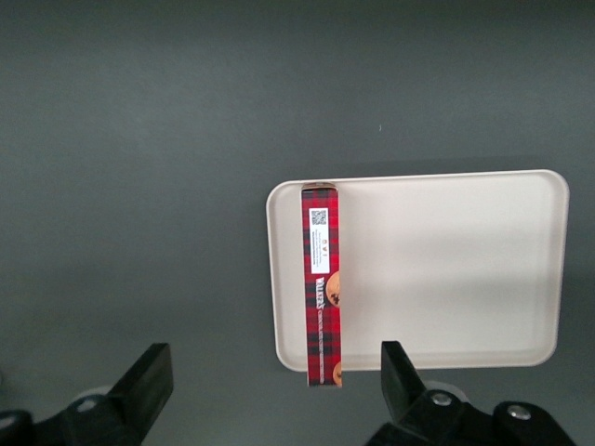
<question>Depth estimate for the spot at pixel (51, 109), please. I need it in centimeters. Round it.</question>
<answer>45 centimeters</answer>
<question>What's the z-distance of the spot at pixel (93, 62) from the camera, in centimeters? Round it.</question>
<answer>43 centimeters</answer>
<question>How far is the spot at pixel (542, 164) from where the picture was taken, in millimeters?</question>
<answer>427 millimeters</answer>
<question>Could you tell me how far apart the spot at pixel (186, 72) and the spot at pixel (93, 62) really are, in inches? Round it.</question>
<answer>5 inches</answer>
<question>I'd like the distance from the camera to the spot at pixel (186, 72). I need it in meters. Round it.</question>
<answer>0.43 meters</answer>
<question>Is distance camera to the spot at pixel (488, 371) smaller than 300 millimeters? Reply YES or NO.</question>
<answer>NO</answer>
